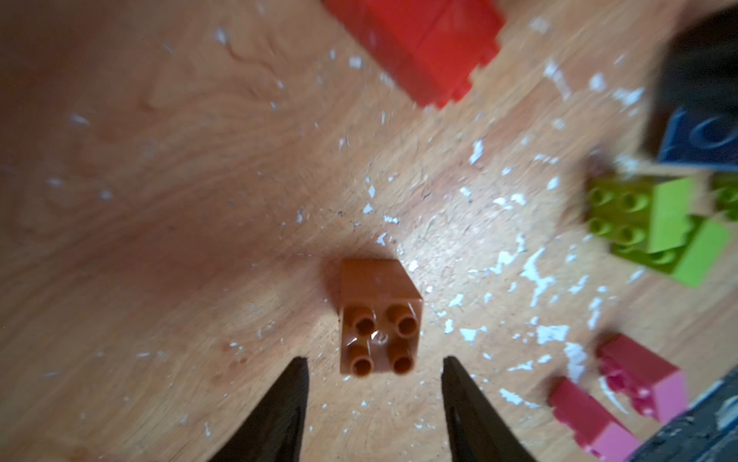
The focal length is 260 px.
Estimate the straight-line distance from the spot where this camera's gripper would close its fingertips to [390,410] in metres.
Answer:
0.084

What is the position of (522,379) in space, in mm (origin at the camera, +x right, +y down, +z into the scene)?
(98, 96, 169)

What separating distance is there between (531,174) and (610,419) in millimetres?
140

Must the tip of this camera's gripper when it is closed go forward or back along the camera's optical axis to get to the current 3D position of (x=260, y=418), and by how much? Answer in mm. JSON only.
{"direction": "back", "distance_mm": 28}

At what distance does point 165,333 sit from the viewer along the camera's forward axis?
12.6 cm

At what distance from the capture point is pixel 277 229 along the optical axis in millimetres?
123

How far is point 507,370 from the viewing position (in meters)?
0.166

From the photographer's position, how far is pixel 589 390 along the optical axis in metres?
0.182

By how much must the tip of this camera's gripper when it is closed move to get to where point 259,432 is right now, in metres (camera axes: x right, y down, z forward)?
(-0.028, -0.003, -0.032)

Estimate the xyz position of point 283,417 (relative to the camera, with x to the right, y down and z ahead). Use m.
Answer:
(-0.027, 0.054, 0.077)

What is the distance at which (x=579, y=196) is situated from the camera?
14.6cm

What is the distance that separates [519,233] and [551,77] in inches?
2.96

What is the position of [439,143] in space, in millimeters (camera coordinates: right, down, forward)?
(33, -37, 127)

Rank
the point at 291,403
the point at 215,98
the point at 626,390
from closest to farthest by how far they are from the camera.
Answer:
the point at 291,403, the point at 215,98, the point at 626,390

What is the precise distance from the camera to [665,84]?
0.458 feet

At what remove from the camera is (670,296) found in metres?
0.175

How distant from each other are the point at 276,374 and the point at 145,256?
84 mm

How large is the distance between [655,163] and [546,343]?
118mm

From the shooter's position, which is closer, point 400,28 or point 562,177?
point 400,28

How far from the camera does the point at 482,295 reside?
150 millimetres

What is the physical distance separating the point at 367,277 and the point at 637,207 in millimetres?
131

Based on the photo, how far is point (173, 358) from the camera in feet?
0.423

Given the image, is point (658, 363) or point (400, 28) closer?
point (400, 28)

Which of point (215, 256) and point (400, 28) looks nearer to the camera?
point (400, 28)

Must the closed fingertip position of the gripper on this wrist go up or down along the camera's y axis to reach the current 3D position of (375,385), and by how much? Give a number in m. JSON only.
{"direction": "down", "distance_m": 0.039}

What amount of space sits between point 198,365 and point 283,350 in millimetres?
42

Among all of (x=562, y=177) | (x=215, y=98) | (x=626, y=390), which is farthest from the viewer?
(x=626, y=390)
